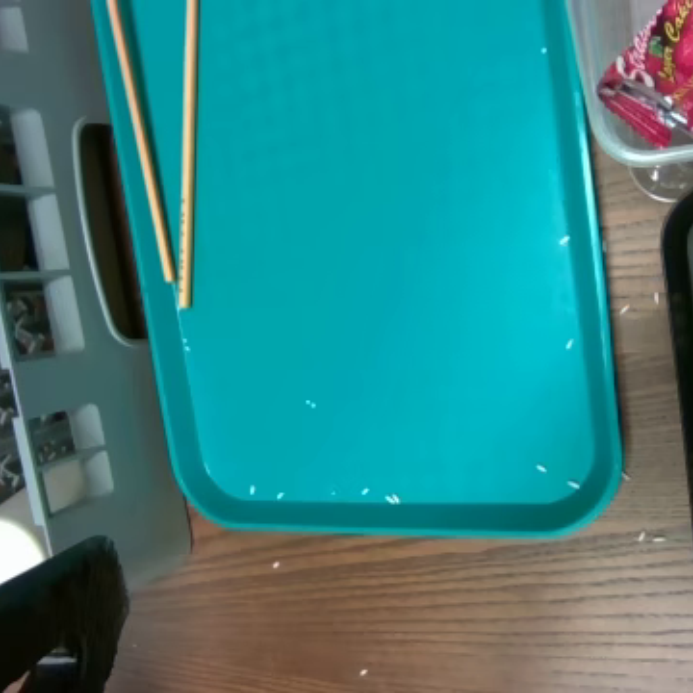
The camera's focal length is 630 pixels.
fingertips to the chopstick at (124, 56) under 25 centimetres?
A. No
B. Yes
A
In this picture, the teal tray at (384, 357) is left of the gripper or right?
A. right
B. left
B
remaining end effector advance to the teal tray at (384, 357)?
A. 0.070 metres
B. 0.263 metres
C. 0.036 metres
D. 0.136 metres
B
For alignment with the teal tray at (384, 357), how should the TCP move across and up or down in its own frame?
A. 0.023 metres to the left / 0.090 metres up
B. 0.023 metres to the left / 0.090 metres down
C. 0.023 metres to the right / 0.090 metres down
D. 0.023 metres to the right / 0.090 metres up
B
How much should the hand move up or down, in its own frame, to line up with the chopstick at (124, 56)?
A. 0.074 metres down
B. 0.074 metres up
B
